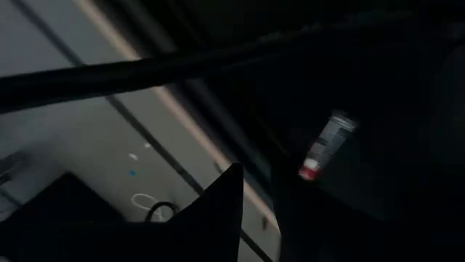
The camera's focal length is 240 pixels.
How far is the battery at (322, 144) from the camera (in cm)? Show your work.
Physical span ≈ 1.2 cm
Edge pixels: (315, 140), (336, 152)
Apparent span = √((336 - 315)² + (152 - 140)²) = 24 px
Depth = focal length · physical span / apparent span = 240 · 1.2 / 24 = 12.0 cm
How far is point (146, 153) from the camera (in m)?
1.462
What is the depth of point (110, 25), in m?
0.098
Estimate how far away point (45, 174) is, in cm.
197.3
